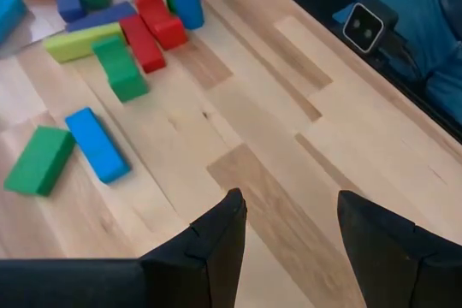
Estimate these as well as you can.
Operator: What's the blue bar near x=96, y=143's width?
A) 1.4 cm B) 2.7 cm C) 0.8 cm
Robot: B
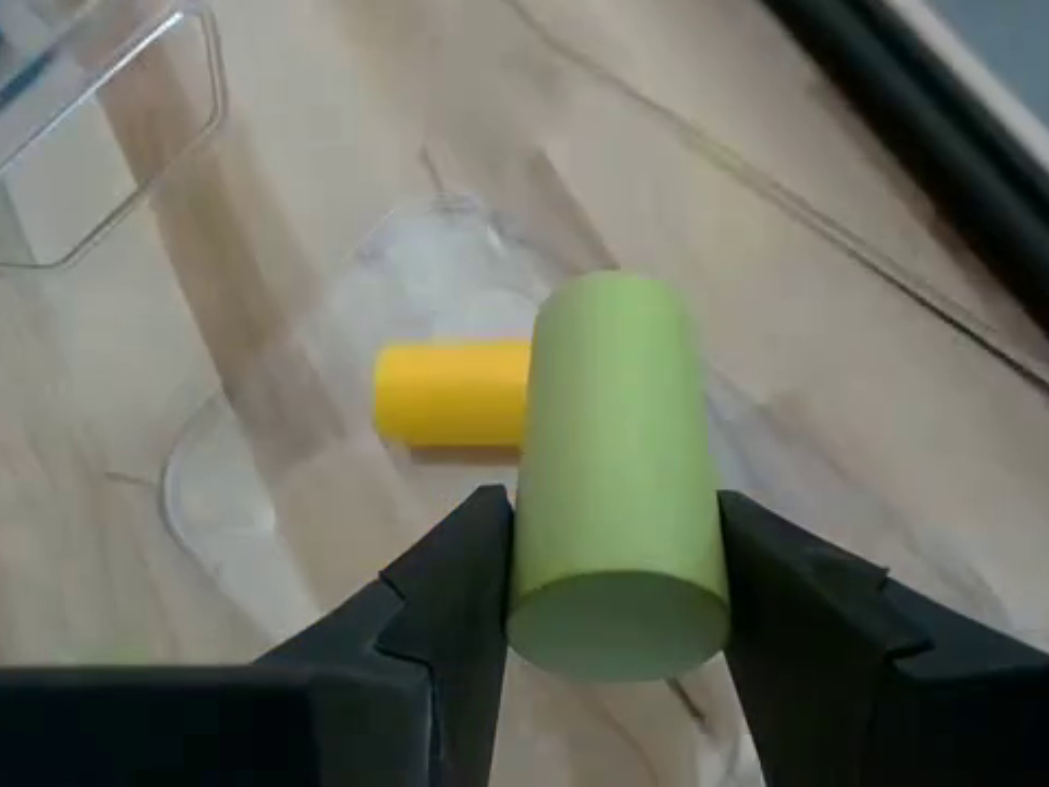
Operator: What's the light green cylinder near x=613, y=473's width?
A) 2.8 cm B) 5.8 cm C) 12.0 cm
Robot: A
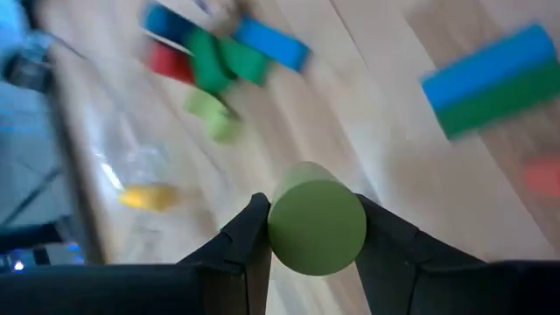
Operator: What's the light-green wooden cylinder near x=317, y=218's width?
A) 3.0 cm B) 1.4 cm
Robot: A
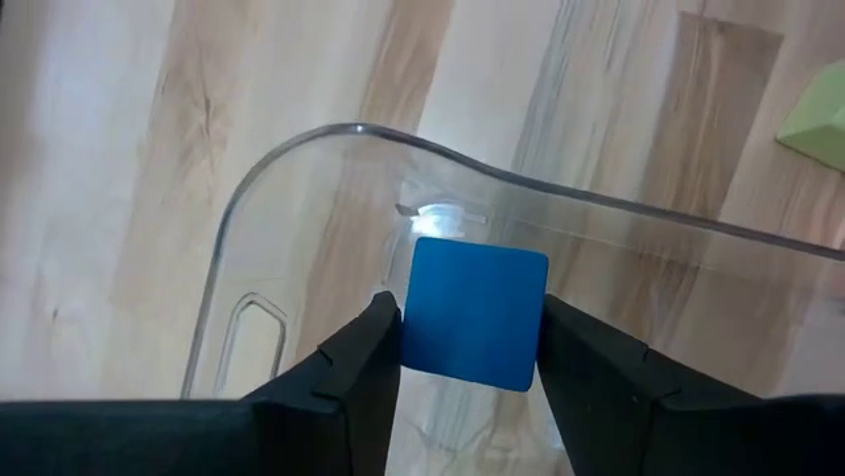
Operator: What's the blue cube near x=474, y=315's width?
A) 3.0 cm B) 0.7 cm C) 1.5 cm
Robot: A
